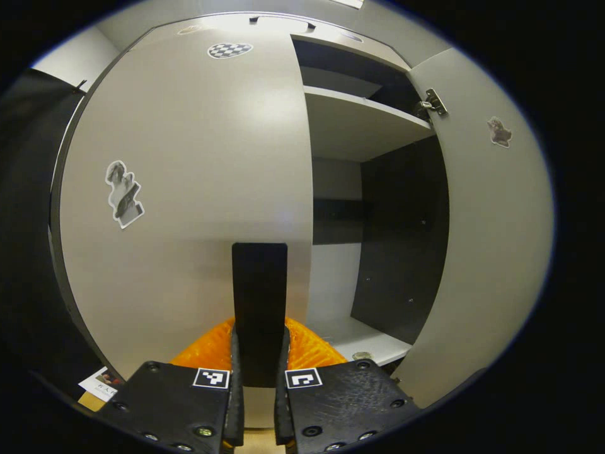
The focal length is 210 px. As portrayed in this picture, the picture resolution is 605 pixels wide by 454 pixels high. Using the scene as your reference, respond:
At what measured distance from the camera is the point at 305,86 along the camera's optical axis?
18.1 centimetres

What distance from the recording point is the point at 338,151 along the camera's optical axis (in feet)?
1.319

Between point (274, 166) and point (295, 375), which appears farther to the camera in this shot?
point (274, 166)

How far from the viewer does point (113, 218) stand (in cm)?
10.9

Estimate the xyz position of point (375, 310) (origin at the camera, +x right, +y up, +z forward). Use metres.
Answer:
(0.179, -0.215, 0.414)

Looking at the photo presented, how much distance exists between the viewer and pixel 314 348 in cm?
9.3

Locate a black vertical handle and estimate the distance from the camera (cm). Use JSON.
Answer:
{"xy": [259, 284], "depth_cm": 11.3}

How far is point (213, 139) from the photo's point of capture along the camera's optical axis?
135 mm

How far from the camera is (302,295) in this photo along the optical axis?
162 millimetres

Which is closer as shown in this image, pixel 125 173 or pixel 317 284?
pixel 125 173

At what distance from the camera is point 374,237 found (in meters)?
0.446

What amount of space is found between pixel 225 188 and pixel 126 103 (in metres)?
0.154

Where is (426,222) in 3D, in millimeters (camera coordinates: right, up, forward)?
(210, 10, 291)

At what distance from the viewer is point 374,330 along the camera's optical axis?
39.6 cm

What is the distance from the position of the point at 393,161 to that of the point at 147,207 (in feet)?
1.349

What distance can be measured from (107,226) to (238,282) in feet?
0.414

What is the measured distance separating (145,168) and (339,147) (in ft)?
1.149

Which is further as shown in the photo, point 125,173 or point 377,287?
point 377,287
